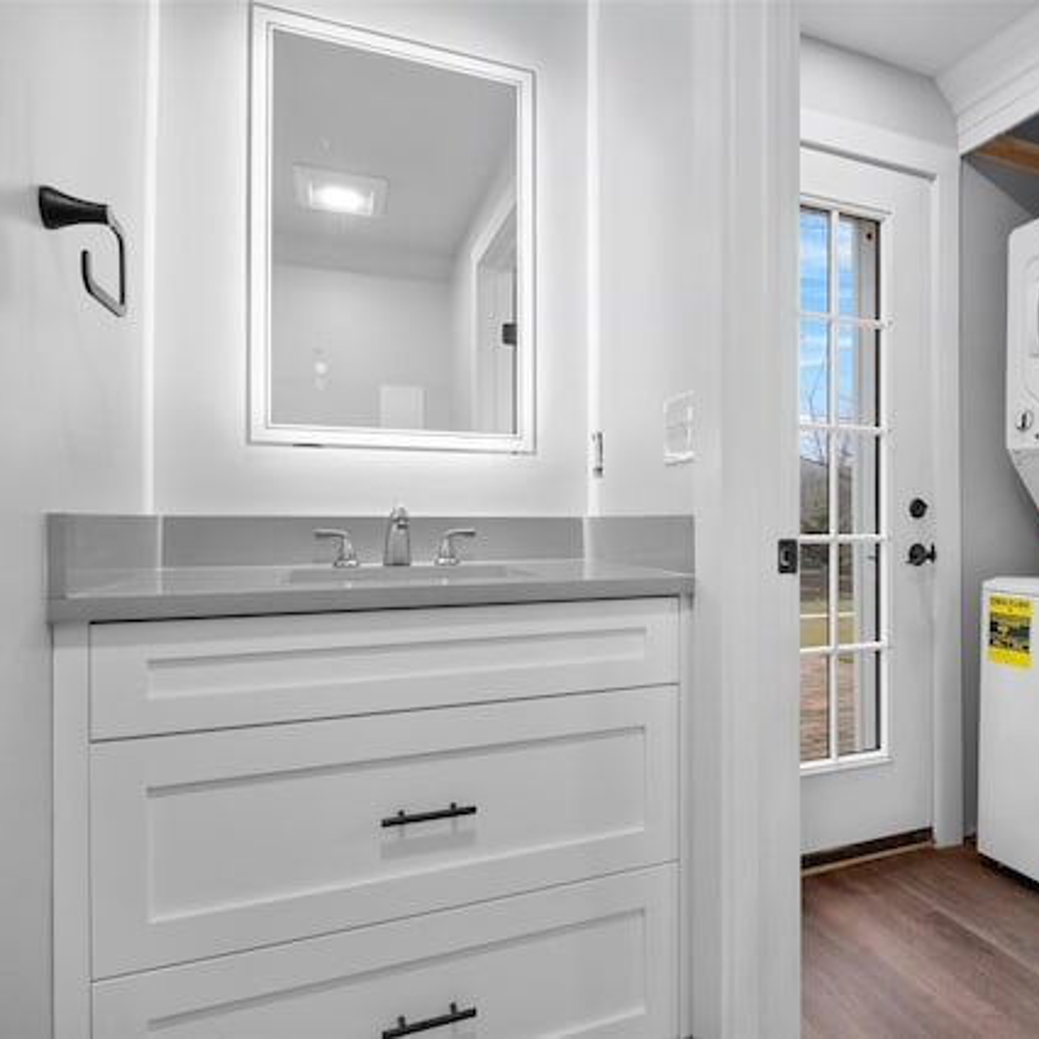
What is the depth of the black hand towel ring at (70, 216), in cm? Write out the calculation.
Edges: (39, 185), (126, 315)
Real size ≈ 18.9 cm
Size in pixels = √((126 - 39)² + (315 - 185)²) = 156 px
Focal length ≈ 720 px
Distance from the camera = focal length × real size / size in pixels = 720 × 18.9 / 156 = 87.2 cm
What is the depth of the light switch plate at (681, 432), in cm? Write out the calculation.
Edges: (679, 393), (679, 463)
Real size ≈ 12.9 cm
Size in pixels = 463 - 393 = 70 px
Distance from the camera = focal length × real size / size in pixels = 720 × 12.9 / 70 = 132.7 cm
